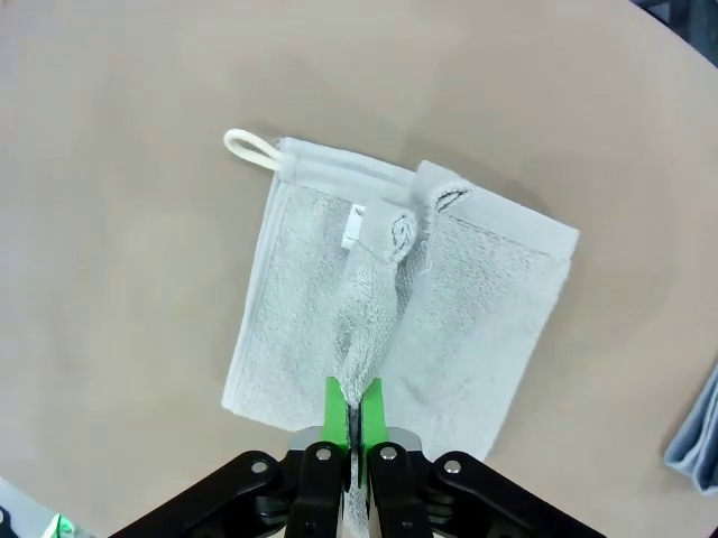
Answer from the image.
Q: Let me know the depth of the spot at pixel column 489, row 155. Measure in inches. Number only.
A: 8.5
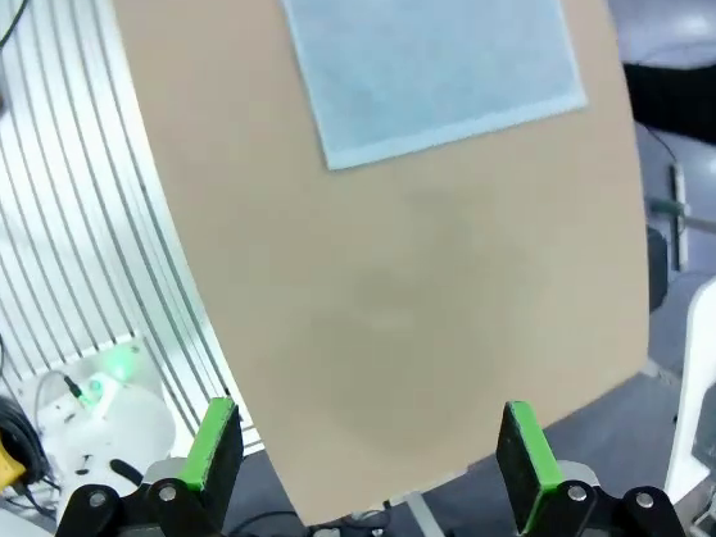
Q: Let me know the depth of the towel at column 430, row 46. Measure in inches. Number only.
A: 17.9
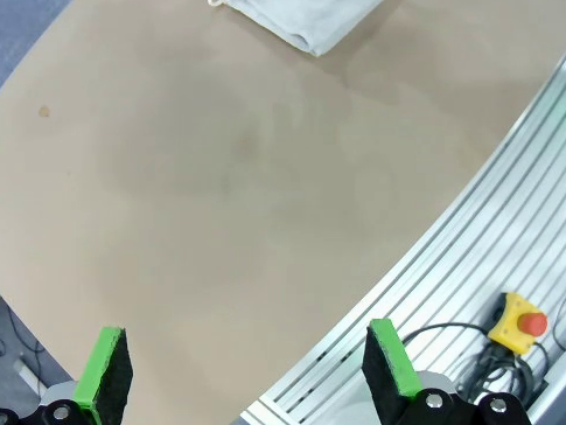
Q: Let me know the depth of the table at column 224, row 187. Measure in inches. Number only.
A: 20.7
